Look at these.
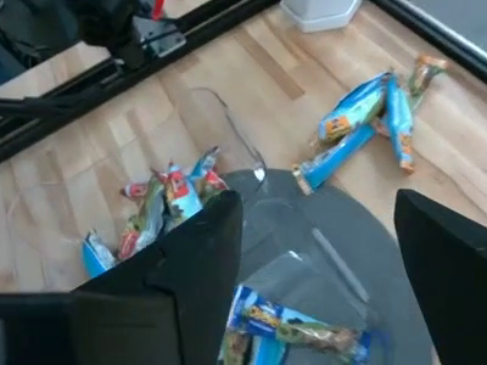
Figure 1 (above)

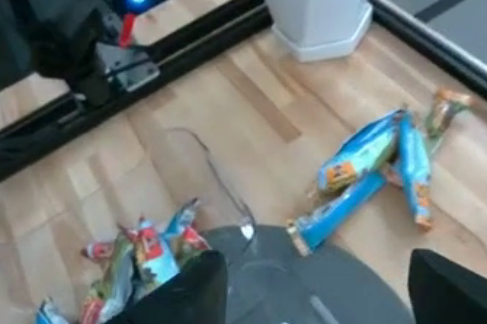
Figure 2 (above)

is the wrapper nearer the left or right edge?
Right
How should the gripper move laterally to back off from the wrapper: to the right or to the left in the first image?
Left
